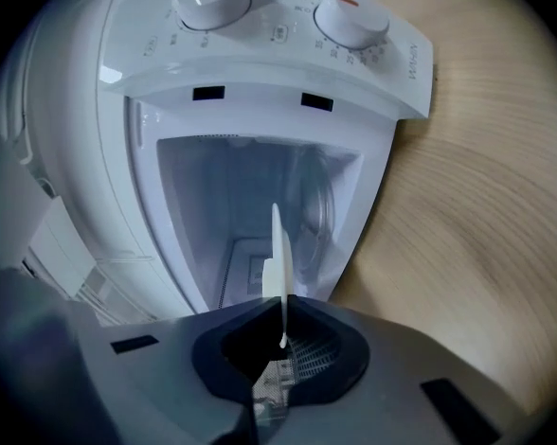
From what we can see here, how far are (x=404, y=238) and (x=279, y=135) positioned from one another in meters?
0.142

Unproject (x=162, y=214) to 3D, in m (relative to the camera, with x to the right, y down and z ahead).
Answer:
(-0.113, -0.008, 0.119)

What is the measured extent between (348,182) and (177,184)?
17.6cm

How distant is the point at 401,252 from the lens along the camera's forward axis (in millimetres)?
108

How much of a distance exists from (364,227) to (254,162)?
1.005ft

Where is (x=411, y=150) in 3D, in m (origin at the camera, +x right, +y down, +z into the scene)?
(0.120, -0.068, 0.092)

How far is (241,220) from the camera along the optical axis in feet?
1.408

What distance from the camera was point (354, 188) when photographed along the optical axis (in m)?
0.128

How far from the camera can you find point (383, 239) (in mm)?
132

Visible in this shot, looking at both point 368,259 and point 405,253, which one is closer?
point 405,253

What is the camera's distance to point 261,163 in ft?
1.190

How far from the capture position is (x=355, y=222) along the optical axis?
0.483 feet

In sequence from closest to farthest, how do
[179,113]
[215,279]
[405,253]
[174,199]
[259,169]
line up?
[179,113], [405,253], [174,199], [215,279], [259,169]

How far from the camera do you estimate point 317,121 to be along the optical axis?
3.76 inches

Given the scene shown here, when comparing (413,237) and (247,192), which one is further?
(247,192)

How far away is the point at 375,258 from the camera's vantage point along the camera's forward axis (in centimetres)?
14.1

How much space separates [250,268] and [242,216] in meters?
0.155

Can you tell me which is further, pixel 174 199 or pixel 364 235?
pixel 364 235

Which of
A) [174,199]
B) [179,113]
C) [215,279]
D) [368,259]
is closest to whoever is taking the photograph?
[179,113]

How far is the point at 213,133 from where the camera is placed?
0.096 m

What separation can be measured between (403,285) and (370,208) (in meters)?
0.085

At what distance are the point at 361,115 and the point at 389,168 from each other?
0.066m

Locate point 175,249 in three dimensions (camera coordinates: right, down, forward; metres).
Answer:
(-0.115, 0.029, 0.140)
